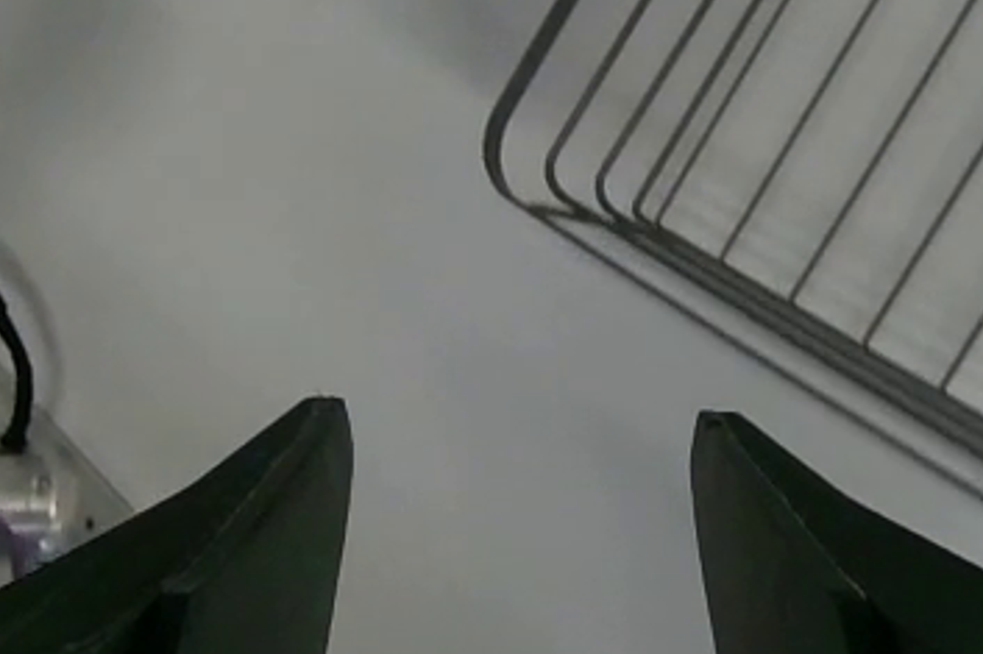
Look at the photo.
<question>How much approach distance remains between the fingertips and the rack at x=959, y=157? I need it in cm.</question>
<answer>20.8</answer>
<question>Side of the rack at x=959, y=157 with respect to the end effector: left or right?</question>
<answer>right</answer>
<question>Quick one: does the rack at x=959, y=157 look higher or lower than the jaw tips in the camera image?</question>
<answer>higher</answer>
